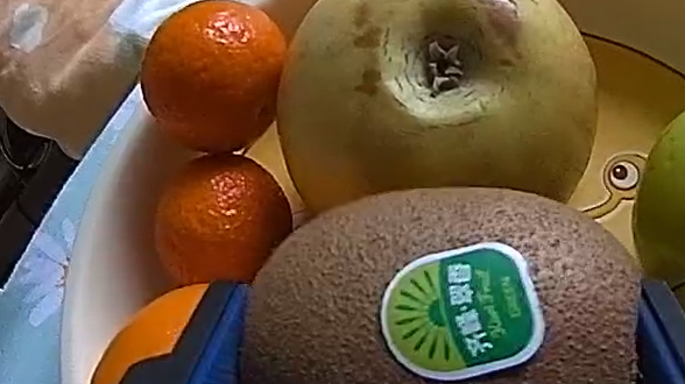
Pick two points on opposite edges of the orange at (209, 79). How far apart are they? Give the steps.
Real span ~ 3.6 cm
Edges: (197, 149), (224, 0)
Span in the image = sqrt((224 - 197)**2 + (149 - 0)**2) = 151 px
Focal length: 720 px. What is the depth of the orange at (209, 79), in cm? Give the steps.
Distance from the camera = focal length * real span / span in the image = 720 * 3.6 / 151 = 17.2 cm
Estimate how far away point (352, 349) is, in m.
0.096
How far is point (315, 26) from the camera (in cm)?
14.6
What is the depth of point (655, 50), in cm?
18.7
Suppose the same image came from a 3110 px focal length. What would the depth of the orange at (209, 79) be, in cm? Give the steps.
Distance from the camera = focal length * real span / span in the image = 3110 * 3.6 / 151 = 74.1 cm
